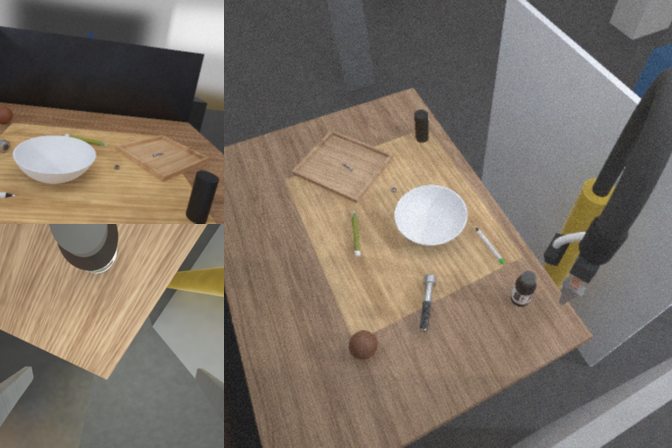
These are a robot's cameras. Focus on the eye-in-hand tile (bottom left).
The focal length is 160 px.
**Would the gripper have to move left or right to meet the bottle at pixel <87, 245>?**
From what I can see, left.

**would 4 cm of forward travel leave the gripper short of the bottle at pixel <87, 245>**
No

